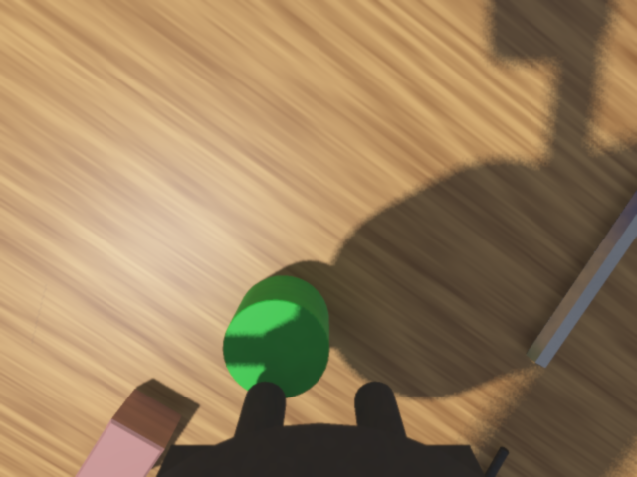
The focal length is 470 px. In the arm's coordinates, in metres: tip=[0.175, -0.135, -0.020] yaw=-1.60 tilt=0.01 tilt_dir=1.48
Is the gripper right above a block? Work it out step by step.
Block: pixel (131, 439)
Spot straight below the gripper: (321, 354)
Offset right in the image ≈ -0.066 m
Offset up in the image ≈ -0.021 m
Image right, in the arm's axes = (cos(yaw), sin(yaw)) = (cos(-1.60), sin(-1.60)) = (-0.029, -1.000)
Image up, in the arm's axes = (-sin(yaw), cos(yaw)) = (1.000, -0.029)
Move = offset right * image right + offset up * image up = -0.066 * (-0.029, -1.000) + (-0.021) * (1.000, -0.029) = (-0.019, 0.067) m
Target = tip + move = (0.175, -0.135) + (-0.019, 0.067) = (0.156, -0.068) m
Distance to move = sqrt((-0.019)^2 + 0.067^2) = 0.070 m
Lined up (within 0.02 m)? 0.070 >= 0.02, so no
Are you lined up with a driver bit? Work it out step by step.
Driver bit: pixel (585, 285)
Spot straight below the gripper: (321, 354)
Offset right in the image ≈ 0.093 m
Offset up in the image ≈ 0.030 m
Image right, in the arm's axes = (cos(yaw), sin(yaw)) = (cos(-1.60), sin(-1.60)) = (-0.029, -1.000)
Image up, in the arm's axes = (-sin(yaw), cos(yaw)) = (1.000, -0.029)
Move = offset right * image right + offset up * image up = 0.093 * (-0.029, -1.000) + 0.030 * (1.000, -0.029) = (0.027, -0.094) m
Target = tip + move = (0.175, -0.135) + (0.027, -0.094) = (0.202, -0.229) m
Distance to move = sqrt(0.027^2 + (-0.094)^2) = 0.098 m
Lined up (within 0.02 m)? 0.098 >= 0.02, so no
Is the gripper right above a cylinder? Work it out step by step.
Cylinder: pixel (279, 336)
Spot straight below the gripper: (321, 354)
Offset right in the image ≈ -0.014 m
Offset up in the image ≈ 0.020 m
Image right, in the arm's axes = (cos(yaw), sin(yaw)) = (cos(-1.60), sin(-1.60)) = (-0.029, -1.000)
Image up, in the arm's axes = (-sin(yaw), cos(yaw)) = (1.000, -0.029)
Move = offset right * image right + offset up * image up = -0.014 * (-0.029, -1.000) + 0.020 * (1.000, -0.029) = (0.020, 0.013) m
Target = tip + move = (0.175, -0.135) + (0.020, 0.013) = (0.195, -0.122) m
Distance to move = sqrt(0.020^2 + 0.013^2) = 0.024 m
Lined up (within 0.02 m)? 0.024 >= 0.02, so no
